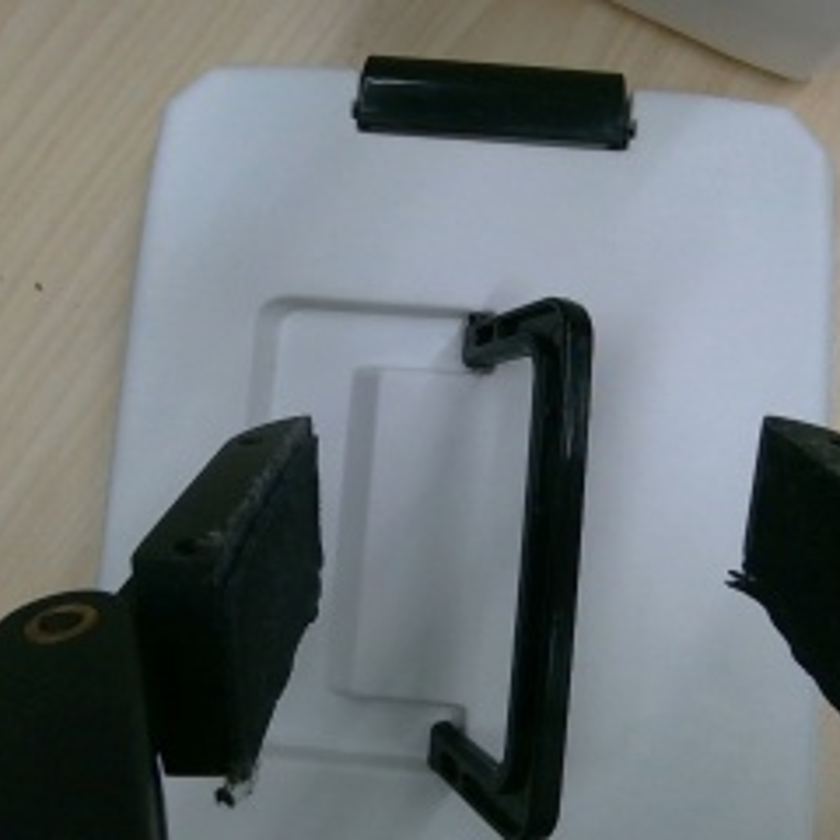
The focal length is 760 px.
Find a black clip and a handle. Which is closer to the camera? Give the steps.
Black clip: at (491, 99), depth ≈ 19.1 cm
Handle: at (544, 540), depth ≈ 14.5 cm
Comparison: 14.5 < 19.1
Answer: handle
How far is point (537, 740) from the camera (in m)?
0.140
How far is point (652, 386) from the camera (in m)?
0.188
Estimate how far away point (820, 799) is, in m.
0.204
